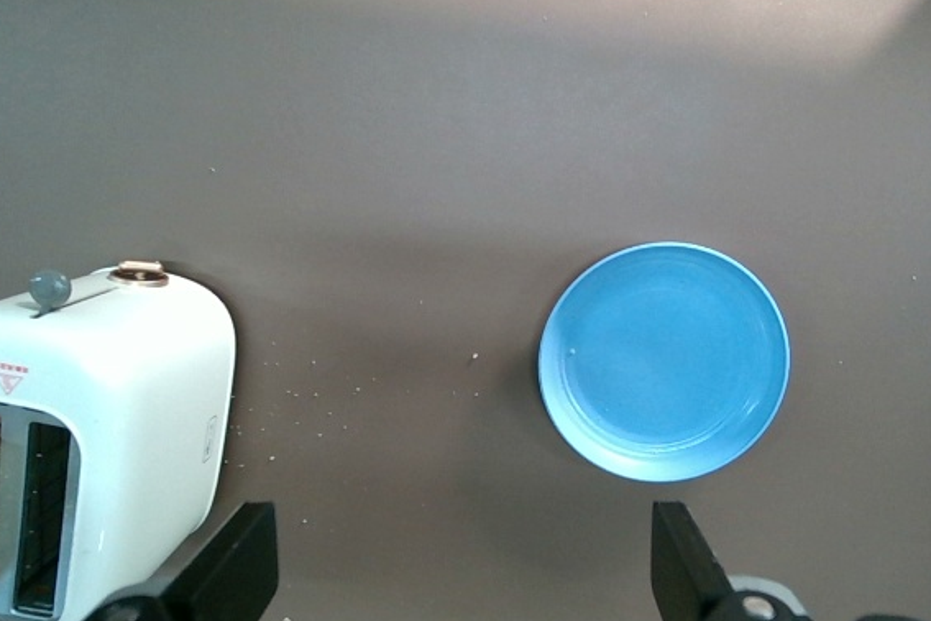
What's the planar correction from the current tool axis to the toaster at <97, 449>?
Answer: Left by 0.233 m, down by 0.060 m.
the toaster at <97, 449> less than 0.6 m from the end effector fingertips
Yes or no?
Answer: Yes.
